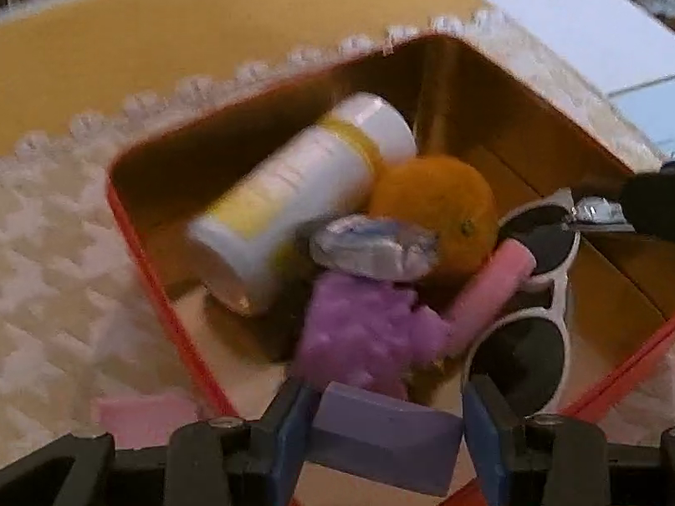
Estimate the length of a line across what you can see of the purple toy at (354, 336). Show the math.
Physical size ≈ 4.9 cm
Endpoints: (304, 323), (438, 358)
Size in pixels = √((438 - 304)² + (358 - 323)²) = 138 px
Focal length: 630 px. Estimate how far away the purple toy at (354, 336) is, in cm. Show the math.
Depth = focal length · physical size / size in pixels = 630 · 4.9 / 138 = 22.4 cm
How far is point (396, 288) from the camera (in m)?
0.218
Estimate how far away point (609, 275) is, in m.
0.278
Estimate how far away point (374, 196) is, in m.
0.250
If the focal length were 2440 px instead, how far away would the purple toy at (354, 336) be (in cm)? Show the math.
Depth = focal length · physical size / size in pixels = 2440 · 4.9 / 138 = 86.6 cm
